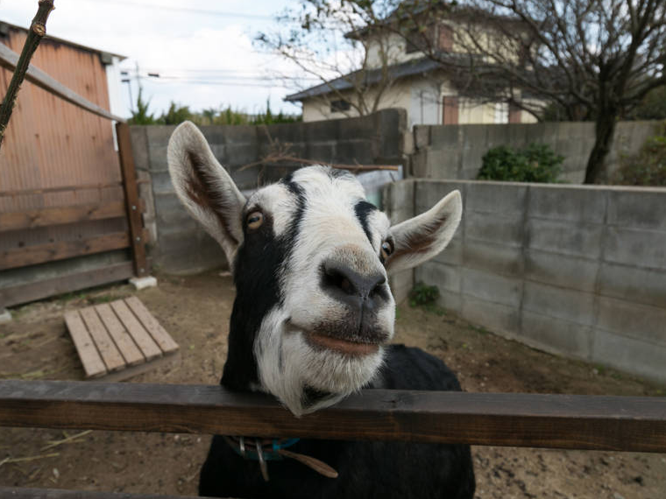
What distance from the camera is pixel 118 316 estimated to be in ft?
16.6

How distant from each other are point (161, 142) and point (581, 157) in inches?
343

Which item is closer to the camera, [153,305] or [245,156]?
[153,305]

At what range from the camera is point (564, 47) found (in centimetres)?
797

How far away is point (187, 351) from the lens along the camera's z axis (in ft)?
15.7

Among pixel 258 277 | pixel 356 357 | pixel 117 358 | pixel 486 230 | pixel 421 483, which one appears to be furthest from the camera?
pixel 486 230

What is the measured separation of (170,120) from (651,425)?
8.52 meters

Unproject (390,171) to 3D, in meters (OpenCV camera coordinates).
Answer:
(0.76, -1.08, 5.71)

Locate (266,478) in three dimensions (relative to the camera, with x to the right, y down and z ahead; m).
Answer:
(-0.23, 0.78, 1.41)

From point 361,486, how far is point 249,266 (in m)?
1.00

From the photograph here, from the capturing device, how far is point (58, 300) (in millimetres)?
5886

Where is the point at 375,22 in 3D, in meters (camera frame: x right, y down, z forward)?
(0.66, -3.68, 6.73)

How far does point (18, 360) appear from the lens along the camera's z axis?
4.43 meters

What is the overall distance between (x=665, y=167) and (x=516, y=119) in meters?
12.8

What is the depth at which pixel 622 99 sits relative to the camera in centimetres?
830

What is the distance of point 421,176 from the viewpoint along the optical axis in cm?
629

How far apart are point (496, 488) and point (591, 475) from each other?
0.75 meters

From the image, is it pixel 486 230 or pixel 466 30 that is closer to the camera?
pixel 486 230

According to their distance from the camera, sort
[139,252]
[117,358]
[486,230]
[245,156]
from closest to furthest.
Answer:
[117,358] < [486,230] < [139,252] < [245,156]

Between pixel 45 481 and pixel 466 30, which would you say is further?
pixel 466 30

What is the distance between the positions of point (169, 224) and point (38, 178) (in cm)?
203

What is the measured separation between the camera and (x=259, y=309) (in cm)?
145

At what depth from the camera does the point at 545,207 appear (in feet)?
15.8
